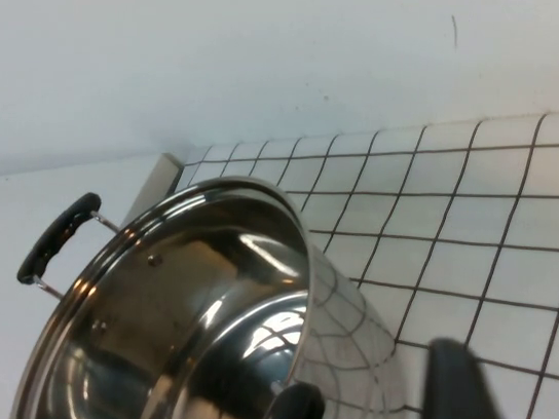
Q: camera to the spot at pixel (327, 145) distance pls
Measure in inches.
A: 23.4 inches, roughly.
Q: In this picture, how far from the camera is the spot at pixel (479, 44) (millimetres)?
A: Depth: 436 millimetres.
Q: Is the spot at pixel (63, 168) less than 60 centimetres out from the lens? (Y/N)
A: N
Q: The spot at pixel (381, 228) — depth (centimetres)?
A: Close to 49.7 centimetres.
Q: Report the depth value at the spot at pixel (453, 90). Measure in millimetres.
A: Close to 485 millimetres.
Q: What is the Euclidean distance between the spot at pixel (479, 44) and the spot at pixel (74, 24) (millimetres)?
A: Best guess: 386 millimetres.
